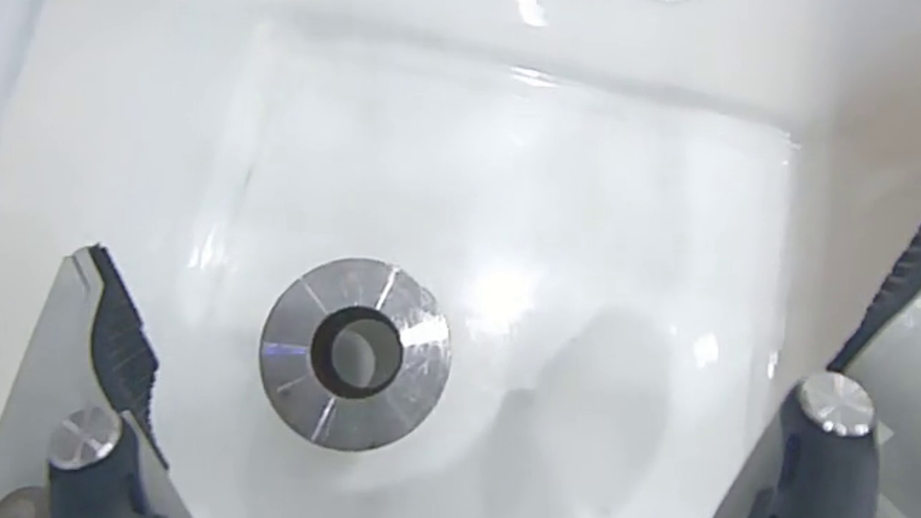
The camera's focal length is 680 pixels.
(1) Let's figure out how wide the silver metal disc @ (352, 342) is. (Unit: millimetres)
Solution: roughly 38 mm
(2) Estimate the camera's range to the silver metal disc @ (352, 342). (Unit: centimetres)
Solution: roughly 13.9 cm
